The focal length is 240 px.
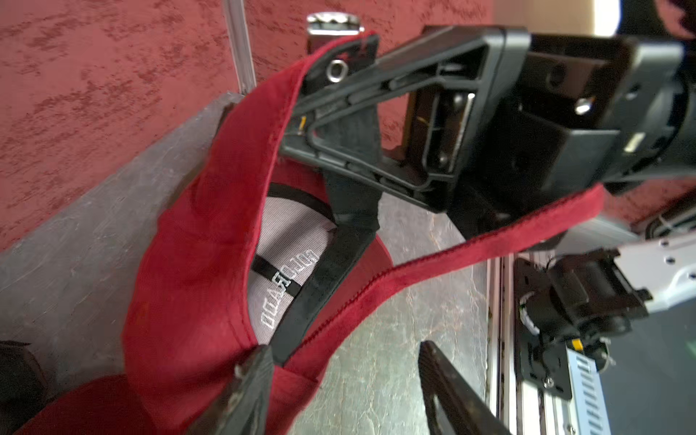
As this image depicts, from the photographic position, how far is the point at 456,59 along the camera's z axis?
8.9cm

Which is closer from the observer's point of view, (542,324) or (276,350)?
(276,350)

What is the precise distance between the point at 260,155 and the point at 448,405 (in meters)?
0.090

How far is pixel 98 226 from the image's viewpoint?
15.59 inches

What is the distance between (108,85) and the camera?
406 millimetres

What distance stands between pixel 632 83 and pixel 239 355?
0.140m

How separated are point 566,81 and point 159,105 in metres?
0.637

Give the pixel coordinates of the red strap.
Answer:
(451, 256)

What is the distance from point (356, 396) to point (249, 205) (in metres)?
0.316

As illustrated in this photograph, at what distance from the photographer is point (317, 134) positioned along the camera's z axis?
10.1 centimetres

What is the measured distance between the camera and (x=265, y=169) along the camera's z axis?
3.08 inches

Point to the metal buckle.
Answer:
[334,27]

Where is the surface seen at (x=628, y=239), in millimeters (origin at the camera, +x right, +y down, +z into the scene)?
(607, 47, 523)

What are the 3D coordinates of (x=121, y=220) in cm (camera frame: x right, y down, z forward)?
(-37.3, 0.7, 40.8)

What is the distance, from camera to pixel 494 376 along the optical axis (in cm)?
34.4

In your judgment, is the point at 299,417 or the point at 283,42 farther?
the point at 283,42

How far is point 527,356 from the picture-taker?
1.163 feet

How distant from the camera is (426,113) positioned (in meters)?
0.100

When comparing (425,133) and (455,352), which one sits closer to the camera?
(425,133)
